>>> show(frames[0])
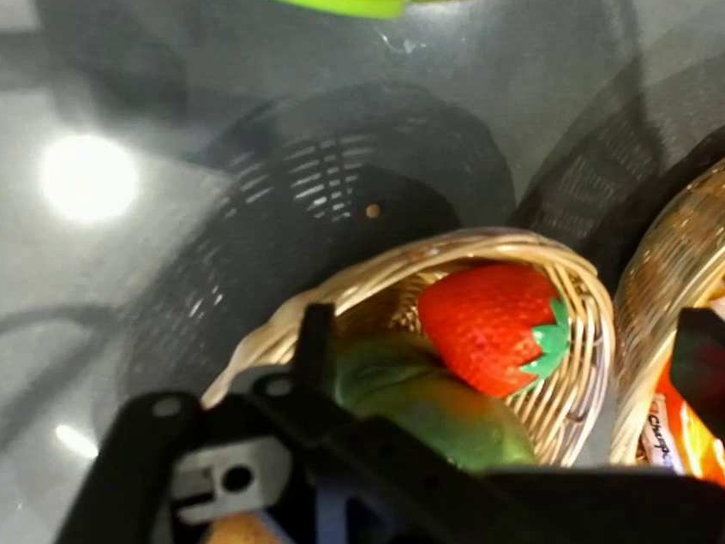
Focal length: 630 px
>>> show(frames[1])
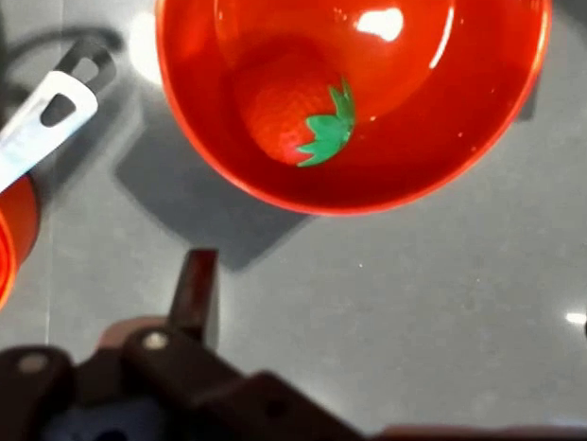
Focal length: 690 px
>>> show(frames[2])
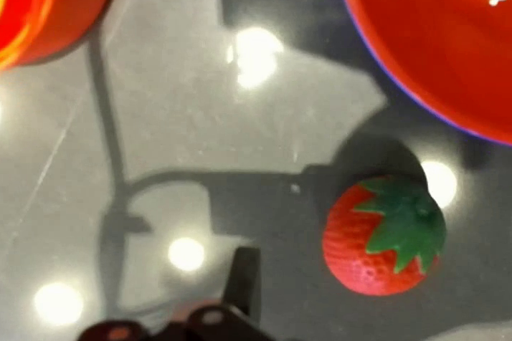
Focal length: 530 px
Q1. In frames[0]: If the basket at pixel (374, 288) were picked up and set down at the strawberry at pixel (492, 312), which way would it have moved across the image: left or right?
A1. Right.

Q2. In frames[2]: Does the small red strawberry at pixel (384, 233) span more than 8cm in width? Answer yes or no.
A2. No.

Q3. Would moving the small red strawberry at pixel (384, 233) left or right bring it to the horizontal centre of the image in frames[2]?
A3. Left.

